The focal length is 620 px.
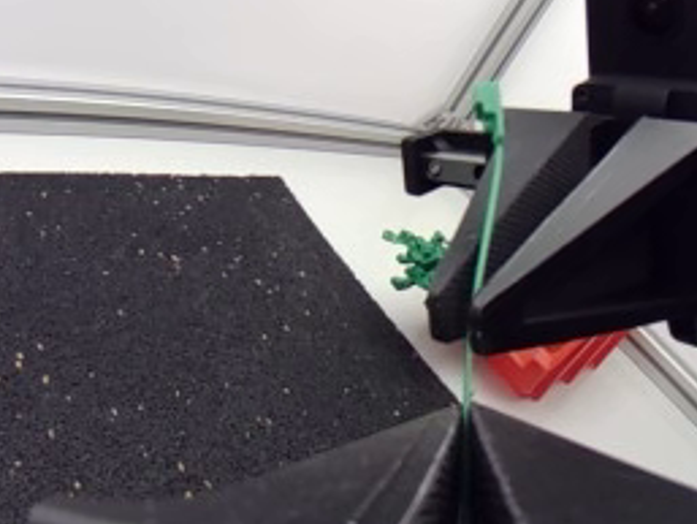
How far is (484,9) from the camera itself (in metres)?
0.824

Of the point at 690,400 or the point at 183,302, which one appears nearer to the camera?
the point at 183,302

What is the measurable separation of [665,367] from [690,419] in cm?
7.6

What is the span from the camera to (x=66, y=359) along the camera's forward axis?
0.357 meters

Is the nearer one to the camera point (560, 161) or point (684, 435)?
point (560, 161)

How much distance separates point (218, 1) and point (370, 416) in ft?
1.467

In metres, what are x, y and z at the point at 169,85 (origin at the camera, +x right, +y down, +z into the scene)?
(-0.203, -0.191, 0.644)

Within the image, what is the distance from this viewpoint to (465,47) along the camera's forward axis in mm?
862

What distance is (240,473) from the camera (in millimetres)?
353

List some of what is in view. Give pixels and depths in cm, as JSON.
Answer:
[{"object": "strap", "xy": [489, 218], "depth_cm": 12.3}]

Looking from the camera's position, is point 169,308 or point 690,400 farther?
point 690,400

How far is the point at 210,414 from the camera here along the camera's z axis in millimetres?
379

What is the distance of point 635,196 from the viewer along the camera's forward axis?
0.383 ft

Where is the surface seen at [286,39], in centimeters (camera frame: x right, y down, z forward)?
(-8.0, -25.9, 69.0)

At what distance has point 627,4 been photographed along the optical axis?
0.503ft

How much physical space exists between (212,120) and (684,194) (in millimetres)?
594

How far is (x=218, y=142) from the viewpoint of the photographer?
0.681 metres

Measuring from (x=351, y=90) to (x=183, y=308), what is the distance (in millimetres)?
468
